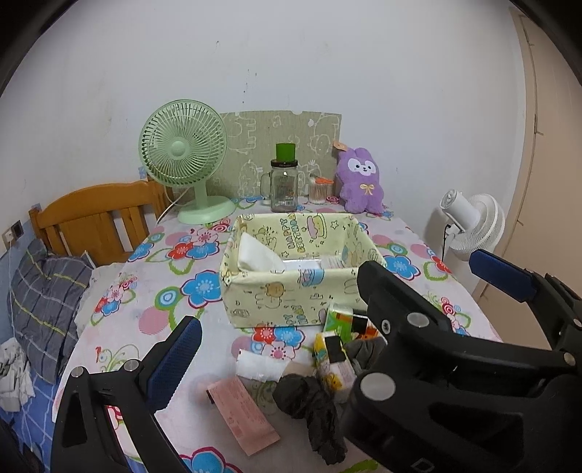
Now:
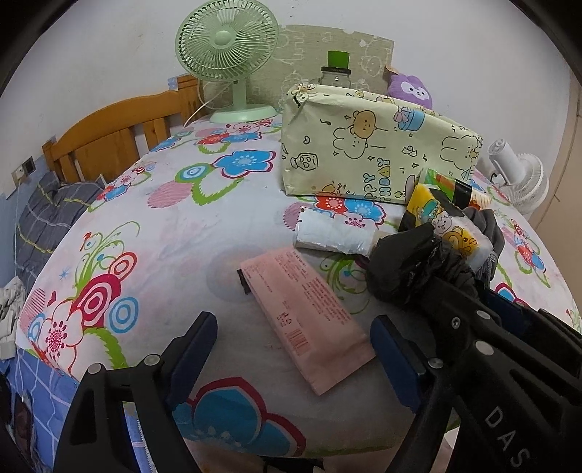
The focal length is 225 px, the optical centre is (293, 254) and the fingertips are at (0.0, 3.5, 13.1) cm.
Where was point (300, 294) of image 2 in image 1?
[239, 407]
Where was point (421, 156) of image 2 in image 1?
[327, 296]
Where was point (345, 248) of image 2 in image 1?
[264, 379]
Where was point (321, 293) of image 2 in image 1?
[250, 406]
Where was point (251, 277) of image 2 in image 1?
[213, 395]
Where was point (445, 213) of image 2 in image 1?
[328, 361]
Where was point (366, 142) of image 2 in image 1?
[280, 298]
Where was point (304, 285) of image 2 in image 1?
[241, 401]
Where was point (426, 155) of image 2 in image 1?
[331, 295]
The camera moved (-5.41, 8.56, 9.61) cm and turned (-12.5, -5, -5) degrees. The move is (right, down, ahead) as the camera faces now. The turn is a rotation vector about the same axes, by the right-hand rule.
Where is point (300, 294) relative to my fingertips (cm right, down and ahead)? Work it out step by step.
Match in image 1: (239, 407)
Lens distortion: too large to triangulate
Depth by eye ≈ 12.2 cm
Right of the camera = (x − centre x) × depth ÷ focal length = (300 − 293) × 12.2 ÷ 225 = 0.4 cm
Down from the camera = (y − centre y) × depth ÷ focal length = (294 − 254) × 12.2 ÷ 225 = 2.2 cm
Offset = (right, down, depth) − fingertips = (0.4, 2.2, 12.2) − (0.0, 3.5, 13.1) = (0.4, -1.3, -0.9) cm
Between the fingers? maybe
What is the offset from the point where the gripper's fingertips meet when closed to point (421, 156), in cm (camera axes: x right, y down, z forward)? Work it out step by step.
Match in image 1: (327, 296)
Lens distortion: too large to triangulate
Depth by eye ≈ 16.2 cm
Right of the camera ≈ 11.5 cm
Down from the camera ≈ -8.7 cm
Offset = (right, down, depth) − fingertips = (11.5, -8.7, 16.2) − (0.0, 3.5, 13.1) = (11.5, -12.2, 3.1) cm
Between the fingers? no
